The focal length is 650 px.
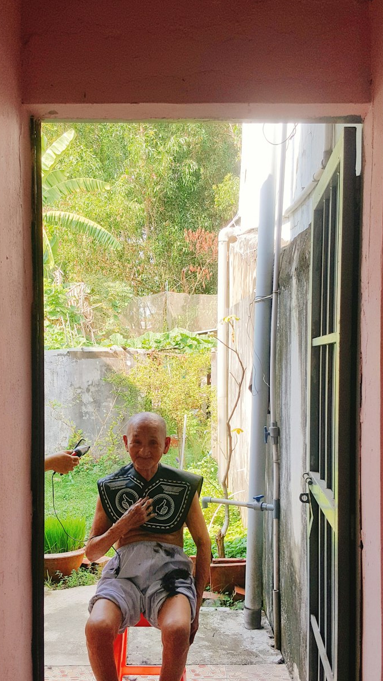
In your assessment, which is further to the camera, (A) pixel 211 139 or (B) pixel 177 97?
(A) pixel 211 139

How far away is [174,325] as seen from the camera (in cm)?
1097

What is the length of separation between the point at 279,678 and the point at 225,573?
4.11 ft

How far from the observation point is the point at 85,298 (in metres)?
11.1

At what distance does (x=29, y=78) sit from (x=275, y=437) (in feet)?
8.10

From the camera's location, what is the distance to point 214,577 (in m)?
4.45

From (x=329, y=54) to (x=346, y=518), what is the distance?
4.17 ft

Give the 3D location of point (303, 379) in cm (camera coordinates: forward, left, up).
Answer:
(302, -52, -18)

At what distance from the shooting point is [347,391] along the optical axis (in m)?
1.88

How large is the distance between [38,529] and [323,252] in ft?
4.56

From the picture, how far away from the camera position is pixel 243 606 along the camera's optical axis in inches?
165

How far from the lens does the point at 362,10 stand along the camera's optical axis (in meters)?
1.79

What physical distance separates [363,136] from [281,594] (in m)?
2.58

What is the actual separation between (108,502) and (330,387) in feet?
3.75

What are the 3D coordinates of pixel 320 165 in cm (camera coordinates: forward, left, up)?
(282, -54, 74)

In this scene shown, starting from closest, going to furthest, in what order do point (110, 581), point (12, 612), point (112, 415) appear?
point (12, 612), point (110, 581), point (112, 415)

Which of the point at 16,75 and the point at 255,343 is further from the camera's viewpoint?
the point at 255,343

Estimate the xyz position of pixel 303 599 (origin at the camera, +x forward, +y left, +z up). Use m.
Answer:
(2.83, -0.50, -1.15)

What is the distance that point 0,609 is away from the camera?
1.47 meters

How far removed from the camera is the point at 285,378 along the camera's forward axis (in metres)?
3.60

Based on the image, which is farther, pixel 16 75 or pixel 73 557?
pixel 73 557

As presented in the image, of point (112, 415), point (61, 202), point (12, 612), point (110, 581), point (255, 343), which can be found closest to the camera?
point (12, 612)

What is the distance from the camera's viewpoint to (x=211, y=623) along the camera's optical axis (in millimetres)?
3919
